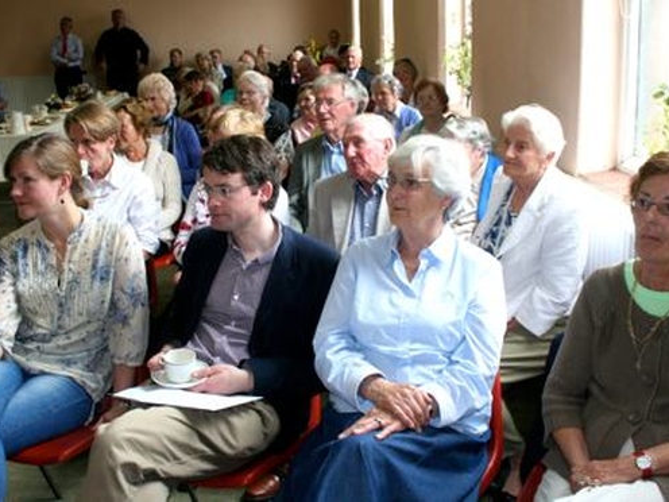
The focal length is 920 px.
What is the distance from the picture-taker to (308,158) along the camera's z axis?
4.05 metres

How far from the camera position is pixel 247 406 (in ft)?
7.63

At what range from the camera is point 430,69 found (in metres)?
8.24

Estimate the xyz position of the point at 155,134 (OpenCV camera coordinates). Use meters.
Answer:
(-0.96, -0.63, 4.94)

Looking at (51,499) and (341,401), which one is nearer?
(341,401)

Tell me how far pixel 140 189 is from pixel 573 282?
1.77m

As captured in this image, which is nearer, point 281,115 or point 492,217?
point 492,217

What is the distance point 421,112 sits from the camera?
5.61m

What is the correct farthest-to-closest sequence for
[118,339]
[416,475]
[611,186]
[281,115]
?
[281,115], [611,186], [118,339], [416,475]

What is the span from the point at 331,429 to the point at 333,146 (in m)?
2.05

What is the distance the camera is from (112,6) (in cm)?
1584

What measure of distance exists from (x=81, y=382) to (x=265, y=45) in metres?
14.2

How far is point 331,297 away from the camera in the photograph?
91.9 inches

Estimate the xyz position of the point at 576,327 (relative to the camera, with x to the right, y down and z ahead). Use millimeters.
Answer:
(550, 173, 2112)

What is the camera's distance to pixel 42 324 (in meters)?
2.64

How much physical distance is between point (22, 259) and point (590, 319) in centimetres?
157

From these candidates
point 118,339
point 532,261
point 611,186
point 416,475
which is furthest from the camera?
point 611,186

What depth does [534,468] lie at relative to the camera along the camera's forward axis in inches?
86.2

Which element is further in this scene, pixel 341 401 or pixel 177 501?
pixel 177 501

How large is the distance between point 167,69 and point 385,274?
43.5ft

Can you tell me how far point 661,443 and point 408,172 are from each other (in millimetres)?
854

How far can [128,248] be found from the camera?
2.62 meters

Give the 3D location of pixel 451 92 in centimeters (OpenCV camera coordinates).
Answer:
(103, -140, 820)
